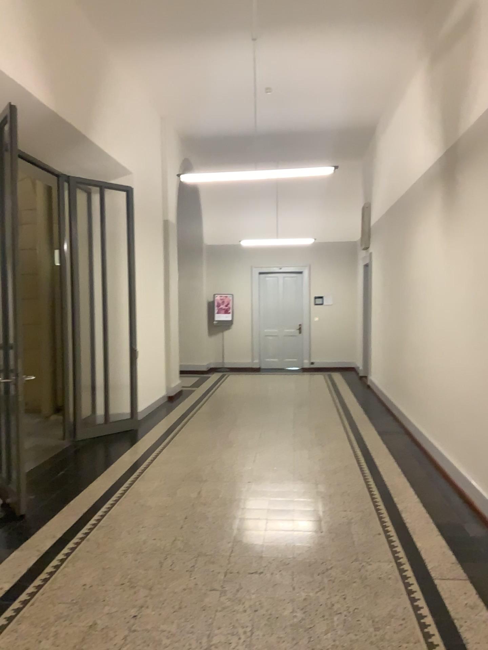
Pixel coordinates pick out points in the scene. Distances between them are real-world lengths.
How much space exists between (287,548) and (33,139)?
3779 millimetres

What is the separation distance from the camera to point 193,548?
11.5ft

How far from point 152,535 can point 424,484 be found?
7.67ft

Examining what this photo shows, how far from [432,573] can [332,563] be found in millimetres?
572

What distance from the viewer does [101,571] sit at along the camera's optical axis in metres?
3.24

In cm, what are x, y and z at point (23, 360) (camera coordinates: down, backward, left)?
(34, -428, 173)

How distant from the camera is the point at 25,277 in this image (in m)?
4.19

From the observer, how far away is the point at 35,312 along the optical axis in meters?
4.39

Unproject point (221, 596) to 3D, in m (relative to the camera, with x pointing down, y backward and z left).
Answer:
(1.52, -2.95, 0.12)

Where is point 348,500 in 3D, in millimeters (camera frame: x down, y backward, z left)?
(1444, -4297, -833)

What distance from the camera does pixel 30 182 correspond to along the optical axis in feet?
14.5

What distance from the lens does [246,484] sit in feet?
15.3

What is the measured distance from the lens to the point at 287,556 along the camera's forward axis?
11.1ft

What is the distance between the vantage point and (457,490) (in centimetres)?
448

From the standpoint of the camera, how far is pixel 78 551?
3494mm
